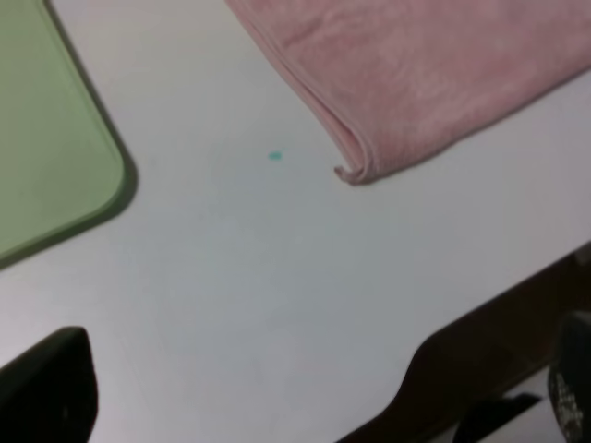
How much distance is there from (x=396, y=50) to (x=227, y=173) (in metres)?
0.17

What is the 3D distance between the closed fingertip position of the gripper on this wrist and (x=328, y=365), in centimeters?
22.3

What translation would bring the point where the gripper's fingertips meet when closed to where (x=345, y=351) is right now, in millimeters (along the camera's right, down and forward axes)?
(25, 47, 219)

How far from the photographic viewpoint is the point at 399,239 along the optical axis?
373 millimetres

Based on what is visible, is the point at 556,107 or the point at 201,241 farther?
the point at 556,107

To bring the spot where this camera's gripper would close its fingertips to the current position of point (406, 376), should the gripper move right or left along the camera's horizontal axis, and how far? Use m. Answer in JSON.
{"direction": "right", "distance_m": 0.061}

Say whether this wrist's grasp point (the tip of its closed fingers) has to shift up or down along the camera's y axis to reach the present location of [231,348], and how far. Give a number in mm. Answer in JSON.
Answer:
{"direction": "down", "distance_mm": 44}

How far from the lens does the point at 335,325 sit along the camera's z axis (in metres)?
0.35

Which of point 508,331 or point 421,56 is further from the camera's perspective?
point 421,56

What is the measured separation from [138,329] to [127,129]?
0.14 m

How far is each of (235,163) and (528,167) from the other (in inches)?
8.18

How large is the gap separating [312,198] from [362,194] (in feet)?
0.11

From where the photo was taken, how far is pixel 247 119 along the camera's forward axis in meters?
0.40

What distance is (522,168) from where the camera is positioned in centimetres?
40.1

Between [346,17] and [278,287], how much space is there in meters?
0.22

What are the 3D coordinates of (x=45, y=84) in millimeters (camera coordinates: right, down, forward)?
(-180, -100, 400)

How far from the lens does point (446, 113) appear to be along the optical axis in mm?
410

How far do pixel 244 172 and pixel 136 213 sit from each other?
7.7 centimetres

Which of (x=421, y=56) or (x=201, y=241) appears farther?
(x=421, y=56)

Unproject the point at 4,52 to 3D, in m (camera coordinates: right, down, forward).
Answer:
(-0.214, -0.125, 0.408)

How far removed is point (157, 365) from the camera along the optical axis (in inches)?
13.12

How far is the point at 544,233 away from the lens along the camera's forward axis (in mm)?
382

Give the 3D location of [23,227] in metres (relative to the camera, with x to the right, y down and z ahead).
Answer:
(-0.175, 0.001, 0.358)

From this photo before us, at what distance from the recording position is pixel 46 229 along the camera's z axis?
0.36 meters

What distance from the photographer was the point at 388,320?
35.2cm
